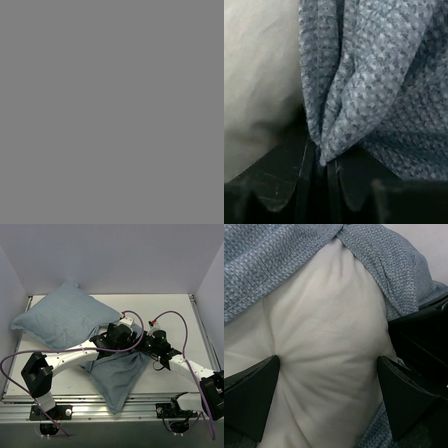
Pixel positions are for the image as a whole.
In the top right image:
Input: What's the depth to the point at (272, 75)? Give it in cm. A rough figure will do. Just the number.
Output: 11
Input: What's the depth to the point at (229, 154)? Give it in cm. A rough figure will do. Just the number.
Output: 12
Input: What's the depth to the point at (338, 79)? Give it in cm. A rough figure will do. Just the number.
Output: 10
Input: What's the depth to the point at (241, 116)? Give it in cm. A rough figure will do. Just the number.
Output: 12
